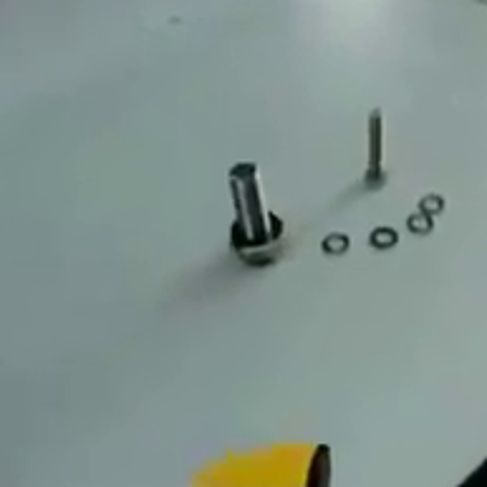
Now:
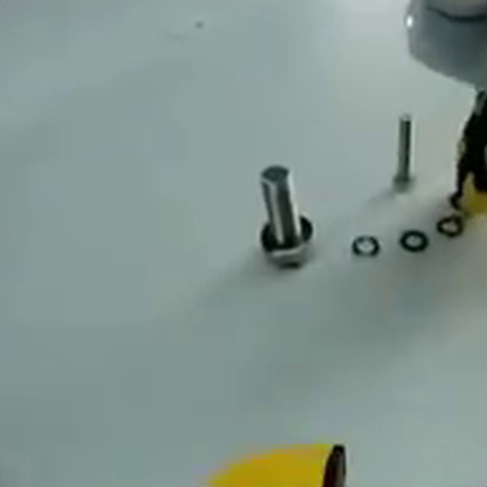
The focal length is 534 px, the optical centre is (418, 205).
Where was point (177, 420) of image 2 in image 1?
[150, 417]
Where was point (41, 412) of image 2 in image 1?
[17, 410]
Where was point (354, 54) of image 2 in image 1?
[328, 49]
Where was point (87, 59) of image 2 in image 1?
[63, 55]
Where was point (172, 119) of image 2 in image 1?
[147, 115]
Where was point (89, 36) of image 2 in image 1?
[66, 32]
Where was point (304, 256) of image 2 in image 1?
[274, 252]
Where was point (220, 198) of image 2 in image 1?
[193, 194]
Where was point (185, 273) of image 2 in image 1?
[158, 270]
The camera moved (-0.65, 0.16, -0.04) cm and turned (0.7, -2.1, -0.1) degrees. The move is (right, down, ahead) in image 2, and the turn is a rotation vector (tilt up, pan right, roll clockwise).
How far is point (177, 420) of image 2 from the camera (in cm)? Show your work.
Same point in image 1: (150, 417)
Lens distortion: too large to triangulate
Depth ≈ 26.4 cm
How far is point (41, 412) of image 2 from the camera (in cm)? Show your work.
Same point in image 1: (17, 410)
Lens distortion: too large to triangulate
Depth ≈ 25.1 cm
